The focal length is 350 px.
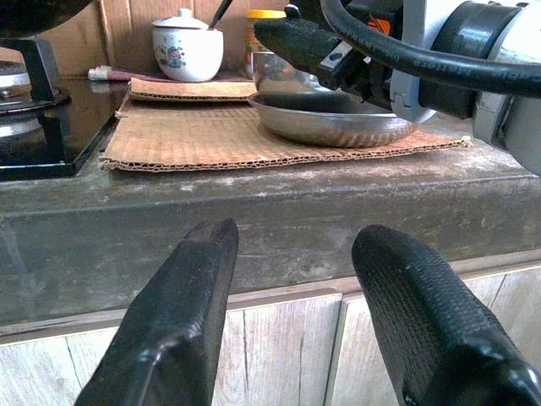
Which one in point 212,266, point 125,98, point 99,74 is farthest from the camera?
point 99,74

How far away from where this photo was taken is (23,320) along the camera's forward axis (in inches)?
8.47

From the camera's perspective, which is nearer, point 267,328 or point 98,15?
point 267,328

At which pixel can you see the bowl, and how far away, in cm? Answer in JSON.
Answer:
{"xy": [329, 123], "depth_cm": 24.5}

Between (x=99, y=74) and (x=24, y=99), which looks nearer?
(x=24, y=99)

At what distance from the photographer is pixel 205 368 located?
6.1 centimetres

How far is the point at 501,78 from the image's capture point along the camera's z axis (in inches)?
3.41

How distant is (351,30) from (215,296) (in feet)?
0.30

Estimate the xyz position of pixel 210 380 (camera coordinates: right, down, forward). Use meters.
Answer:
(-0.012, 0.034, 0.065)

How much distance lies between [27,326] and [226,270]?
0.21 metres

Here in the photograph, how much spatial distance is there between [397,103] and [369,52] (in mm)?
66

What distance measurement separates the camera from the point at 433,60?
9.4 centimetres

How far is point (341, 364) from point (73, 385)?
215 millimetres

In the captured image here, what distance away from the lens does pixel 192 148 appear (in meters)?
0.25

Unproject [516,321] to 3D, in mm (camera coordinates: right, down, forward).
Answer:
(248, 122, 350)

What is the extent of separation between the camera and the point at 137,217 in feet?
0.64

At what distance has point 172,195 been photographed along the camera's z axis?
0.20m

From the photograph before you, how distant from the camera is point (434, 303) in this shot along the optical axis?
6.1 cm
